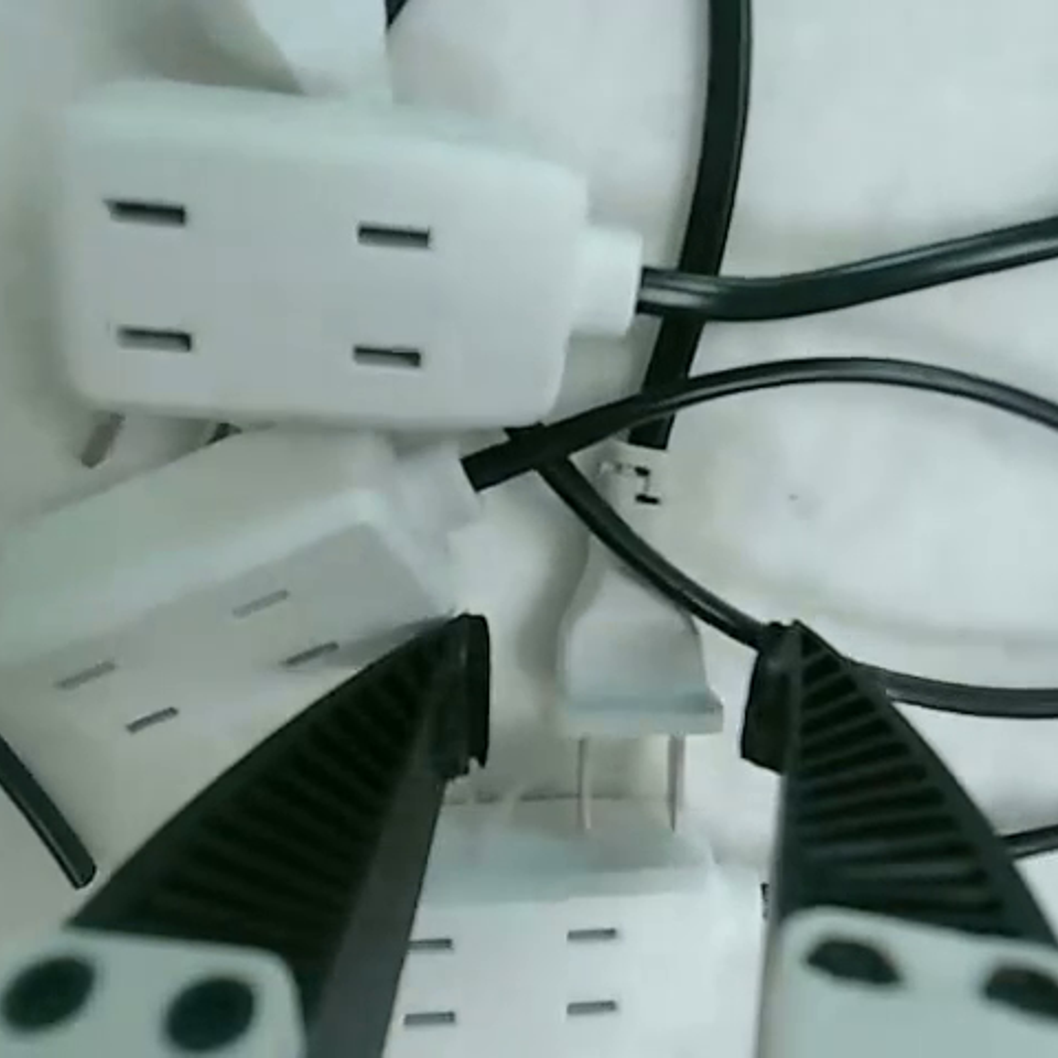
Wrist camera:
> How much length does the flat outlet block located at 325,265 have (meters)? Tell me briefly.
I make the flat outlet block located at 325,265 about 0.056 m.
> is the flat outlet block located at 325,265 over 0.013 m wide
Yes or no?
Yes
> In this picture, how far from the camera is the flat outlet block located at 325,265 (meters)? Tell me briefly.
About 0.094 m from the camera.
